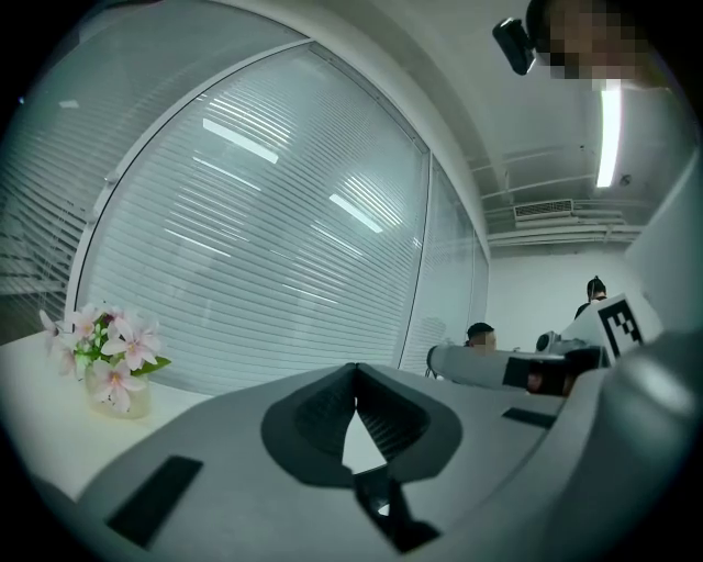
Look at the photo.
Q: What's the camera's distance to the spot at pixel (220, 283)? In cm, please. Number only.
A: 31.7
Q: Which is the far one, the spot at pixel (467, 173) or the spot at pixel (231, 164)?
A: spot at pixel (467, 173)
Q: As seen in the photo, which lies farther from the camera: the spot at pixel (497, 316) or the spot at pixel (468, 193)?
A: spot at pixel (497, 316)
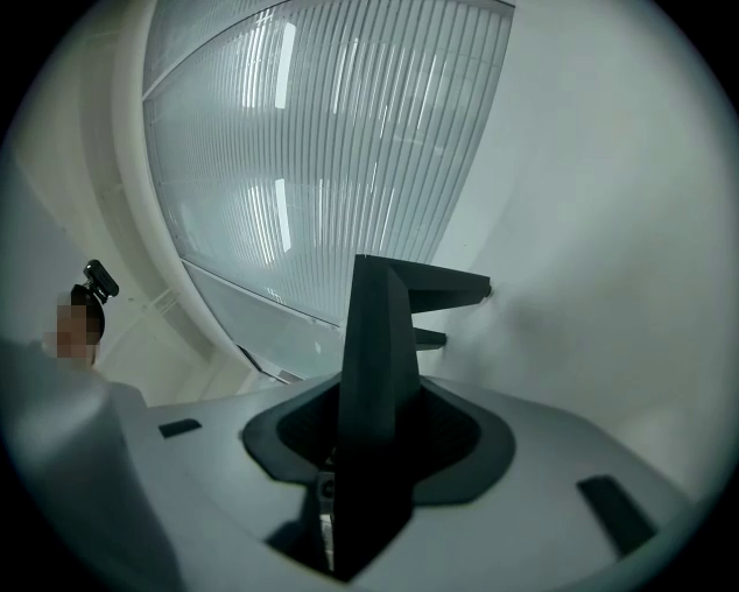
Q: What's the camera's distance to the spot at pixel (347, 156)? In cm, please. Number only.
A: 35.7
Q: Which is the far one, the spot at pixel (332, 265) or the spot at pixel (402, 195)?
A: spot at pixel (332, 265)
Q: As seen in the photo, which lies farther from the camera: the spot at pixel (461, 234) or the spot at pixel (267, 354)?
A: spot at pixel (267, 354)
